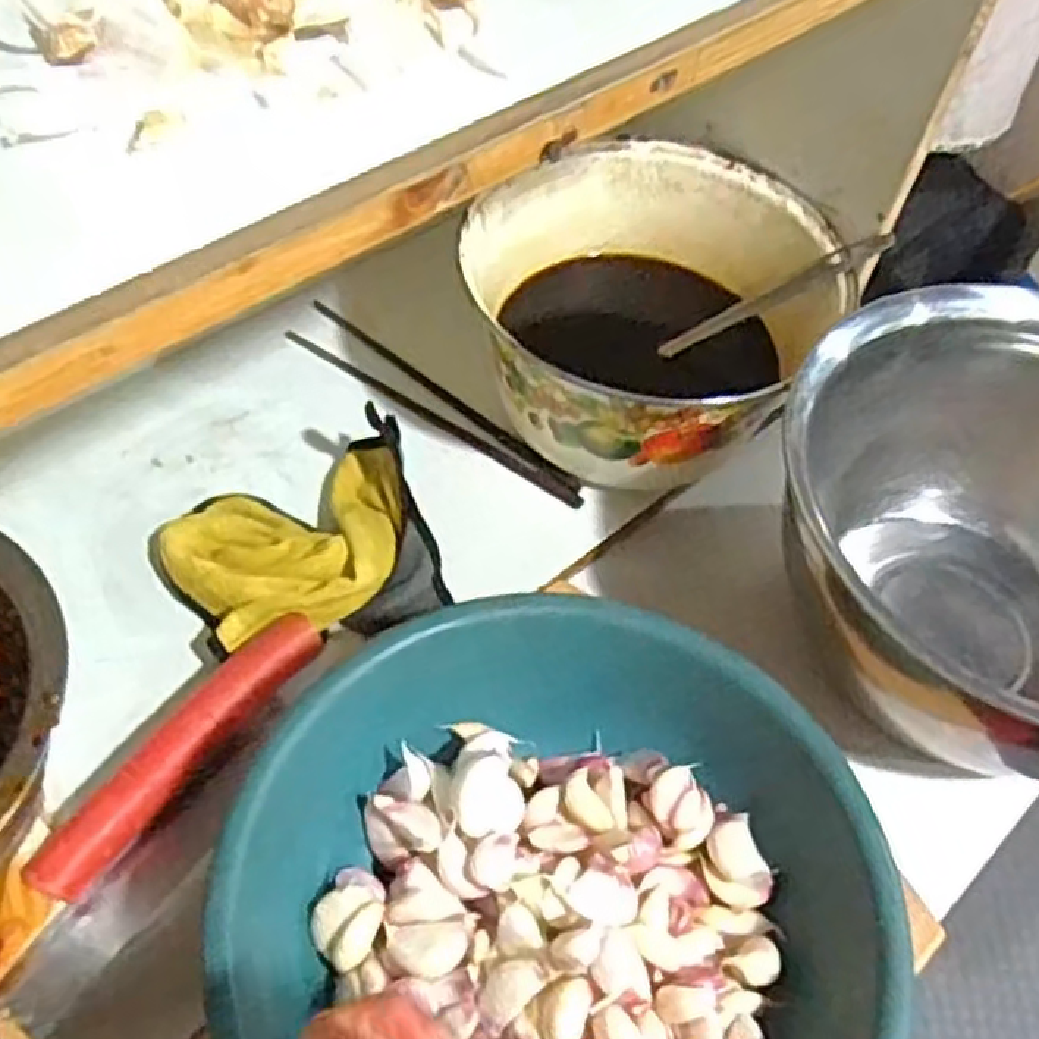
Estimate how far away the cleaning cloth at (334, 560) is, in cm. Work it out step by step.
Opposite edges: (159, 579), (401, 435)
Real size ≈ 16.3 cm
Size in pixels = √((401 − 159)² + (579 − 435)²) = 282 px
Focal length ≈ 1010 px
Depth = focal length × real size / size in pixels = 1010 × 16.3 / 282 = 58.4 cm
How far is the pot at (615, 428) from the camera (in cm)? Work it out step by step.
Opposite edges: (459, 273), (859, 273)
Real size ≈ 26.0 cm
Size in pixels = 859 − 459 = 400 px
Depth = focal length × real size / size in pixels = 1010 × 26.0 / 400 = 65.7 cm
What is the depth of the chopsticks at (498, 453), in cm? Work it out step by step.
Opposite edges: (314, 308), (567, 477)
Real size ≈ 20.7 cm
Size in pixels = √((567 − 314)² + (477 − 308)²) = 304 px
Depth = focal length × real size / size in pixels = 1010 × 20.7 / 304 = 68.8 cm
